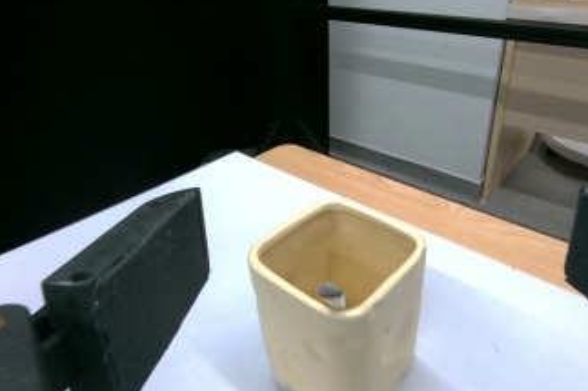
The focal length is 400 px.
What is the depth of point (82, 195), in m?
1.290
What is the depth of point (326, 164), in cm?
58.0
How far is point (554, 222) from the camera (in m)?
1.412
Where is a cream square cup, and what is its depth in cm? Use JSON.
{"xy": [341, 351], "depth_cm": 19.3}
